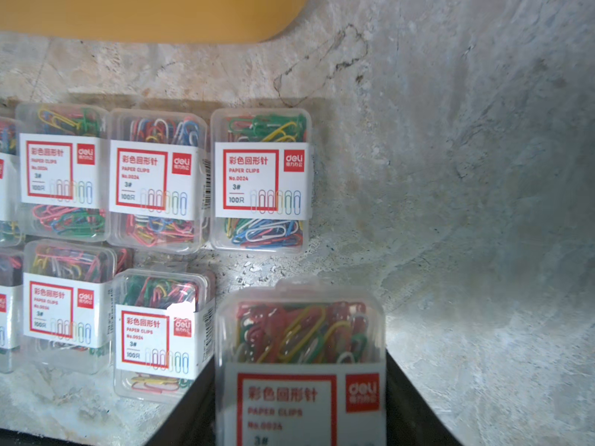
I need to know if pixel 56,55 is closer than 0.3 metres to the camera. Yep
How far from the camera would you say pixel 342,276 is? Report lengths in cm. 15.4 centimetres, roughly.
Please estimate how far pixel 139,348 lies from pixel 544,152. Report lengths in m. I'd say 0.248 metres.
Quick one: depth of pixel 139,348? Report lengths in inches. Depth: 5.6 inches.
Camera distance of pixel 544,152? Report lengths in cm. Approximately 13.8 centimetres.
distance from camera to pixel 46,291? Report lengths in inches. 5.7 inches, roughly.
